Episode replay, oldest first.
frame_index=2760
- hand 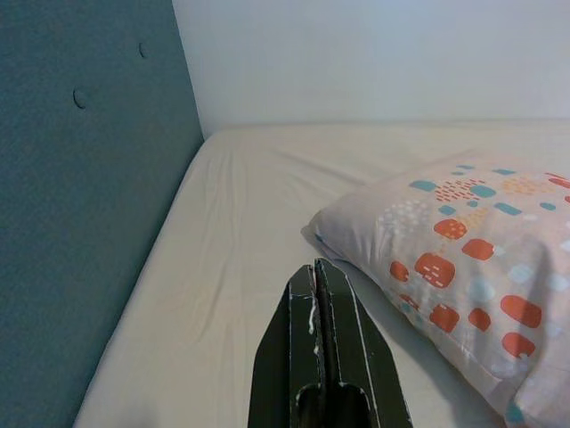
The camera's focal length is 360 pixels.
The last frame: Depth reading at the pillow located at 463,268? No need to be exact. Its depth is about 40 cm.
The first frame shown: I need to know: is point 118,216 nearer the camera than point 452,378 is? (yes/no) No
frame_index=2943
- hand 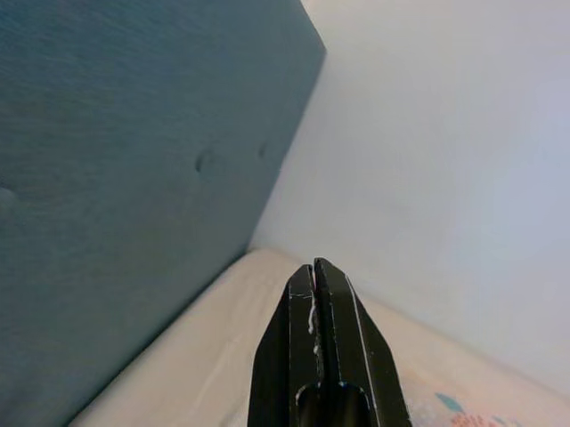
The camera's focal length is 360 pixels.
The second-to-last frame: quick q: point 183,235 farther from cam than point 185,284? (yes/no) Yes
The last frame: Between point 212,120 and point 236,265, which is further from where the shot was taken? Point 236,265 is the farther one.
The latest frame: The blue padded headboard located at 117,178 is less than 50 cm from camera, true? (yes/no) Yes
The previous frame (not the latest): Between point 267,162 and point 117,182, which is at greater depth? Point 267,162 is the farther one.
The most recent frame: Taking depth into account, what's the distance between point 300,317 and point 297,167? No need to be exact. roughly 74 cm
